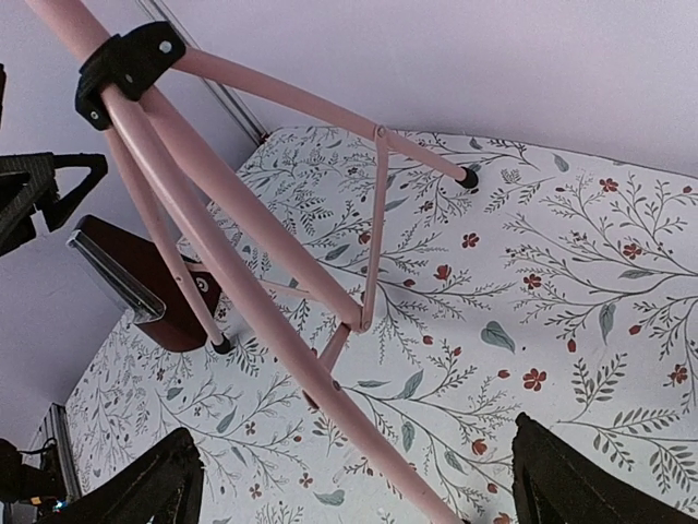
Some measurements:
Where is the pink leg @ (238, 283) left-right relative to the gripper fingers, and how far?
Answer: 43 mm left.
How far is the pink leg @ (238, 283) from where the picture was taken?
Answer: 134 mm.
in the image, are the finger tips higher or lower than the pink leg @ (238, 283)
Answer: Lower.
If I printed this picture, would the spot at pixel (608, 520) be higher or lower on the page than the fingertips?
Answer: Lower.
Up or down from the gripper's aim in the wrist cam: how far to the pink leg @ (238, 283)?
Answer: 22 mm up.
